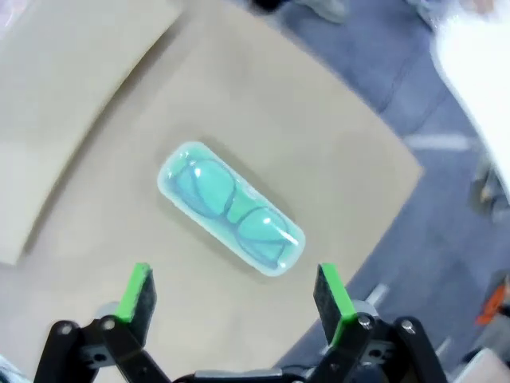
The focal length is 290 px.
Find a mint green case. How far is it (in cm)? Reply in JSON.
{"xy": [195, 179], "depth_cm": 26.3}
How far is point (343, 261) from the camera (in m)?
0.33
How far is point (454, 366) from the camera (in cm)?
174.5
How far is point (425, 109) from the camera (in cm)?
130.5
